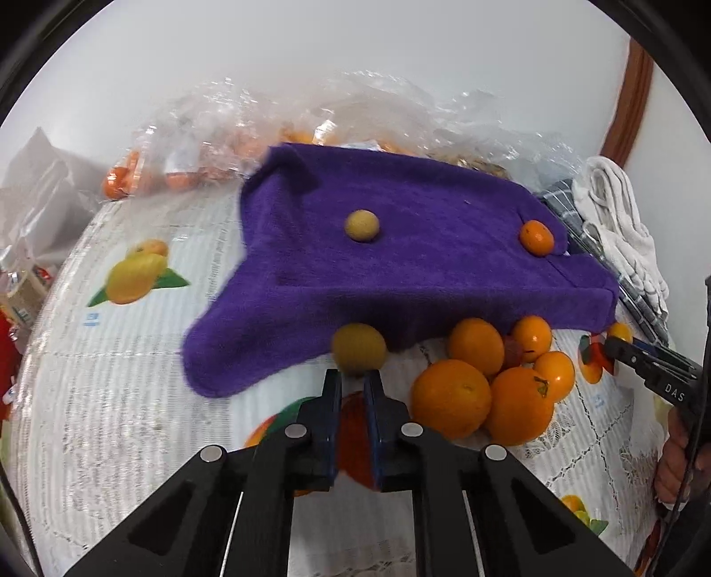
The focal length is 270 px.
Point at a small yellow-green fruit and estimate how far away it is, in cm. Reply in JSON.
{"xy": [361, 223], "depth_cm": 18.8}
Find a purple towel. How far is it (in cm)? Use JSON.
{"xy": [445, 259], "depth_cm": 20.6}
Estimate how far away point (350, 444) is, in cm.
11.5
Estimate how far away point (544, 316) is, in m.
0.168
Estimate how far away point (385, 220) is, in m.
0.226
